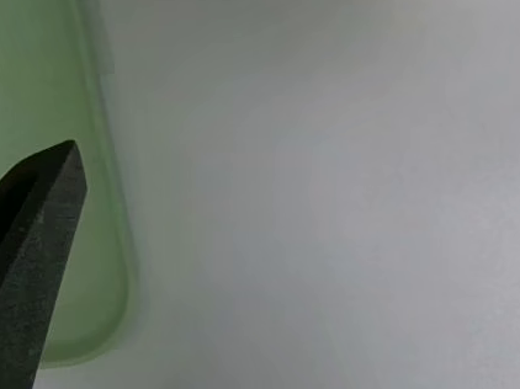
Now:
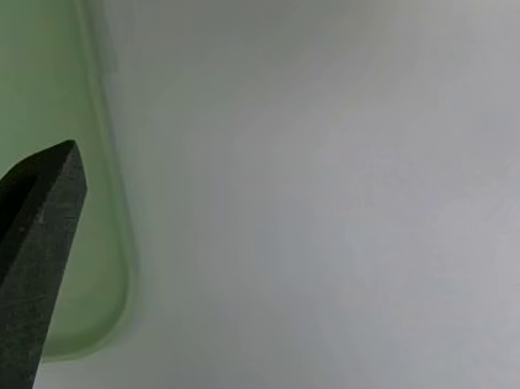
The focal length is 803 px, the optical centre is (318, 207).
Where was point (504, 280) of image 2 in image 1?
[507, 281]
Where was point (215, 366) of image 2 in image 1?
[216, 368]
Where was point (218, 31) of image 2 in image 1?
[217, 31]
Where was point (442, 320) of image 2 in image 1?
[445, 321]
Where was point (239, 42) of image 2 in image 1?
[238, 42]
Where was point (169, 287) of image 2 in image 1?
[169, 289]
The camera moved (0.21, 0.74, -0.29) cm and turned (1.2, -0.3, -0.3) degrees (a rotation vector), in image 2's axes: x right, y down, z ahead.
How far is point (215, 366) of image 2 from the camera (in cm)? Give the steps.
Match in image 1: (216, 368)
Lens distortion: small
Without the rotation = (216, 368) rotated by (-1.2, 0.3, 0.3) degrees = (219, 385)
Disparity in y = 385 − 366 = 19 px
Pixels from centre = 385 − 207 = 178 px
Depth = (focal length × move down − pixels from centre × move ahead) ÷ disparity = (803 × 0.74 − 178 × (-0.29)) ÷ 19 = (594.22 − (-51.62)) ÷ 19 = 645.84 ÷ 19 = 34.0 cm
